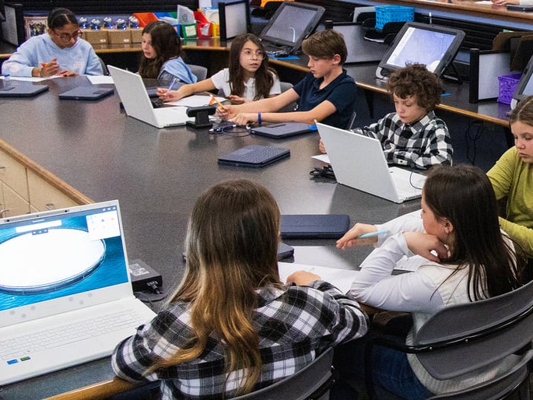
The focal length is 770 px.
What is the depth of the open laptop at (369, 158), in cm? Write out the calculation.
Endpoints: (322, 141), (426, 177)
Physical size ~ 35.2 cm
Apparent size = sqrt((426 - 322)**2 + (177 - 141)**2) = 110 px
Distance = focal length * physical size / apparent size = 770 * 35.2 / 110 = 246.4 cm
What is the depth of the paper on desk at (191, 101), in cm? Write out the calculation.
Endpoints: (164, 103), (225, 98)
Physical size ~ 31.5 cm
Apparent size = sqrt((225 - 164)**2 + (103 - 98)**2) = 61 px
Distance = focal length * physical size / apparent size = 770 * 31.5 / 61 = 397.6 cm
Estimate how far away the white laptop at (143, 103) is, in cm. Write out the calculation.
Endpoints: (107, 66), (188, 121)
Physical size ~ 43.9 cm
Apparent size = sqrt((188 - 107)**2 + (121 - 66)**2) = 98 px
Distance = focal length * physical size / apparent size = 770 * 43.9 / 98 = 344.9 cm
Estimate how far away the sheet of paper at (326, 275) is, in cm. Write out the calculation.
Endpoints: (278, 271), (353, 281)
Physical size ~ 18.9 cm
Apparent size = sqrt((353 - 278)**2 + (281 - 271)**2) = 76 px
Distance = focal length * physical size / apparent size = 770 * 18.9 / 76 = 191.5 cm
